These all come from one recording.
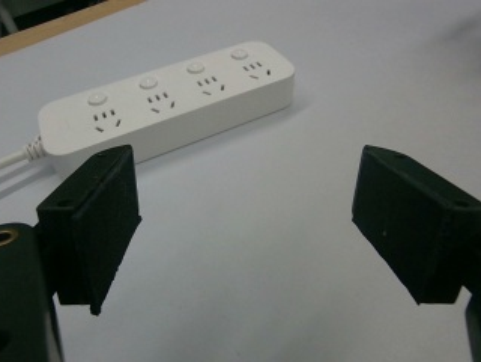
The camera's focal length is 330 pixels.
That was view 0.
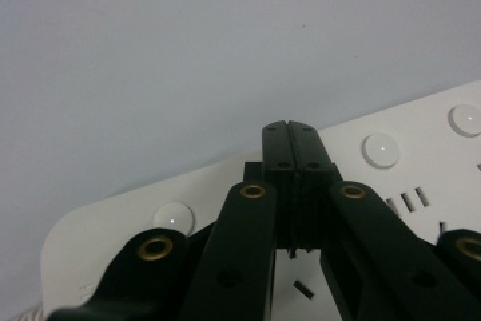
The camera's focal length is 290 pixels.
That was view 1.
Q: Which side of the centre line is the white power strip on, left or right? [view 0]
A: left
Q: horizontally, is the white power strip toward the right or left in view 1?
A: right
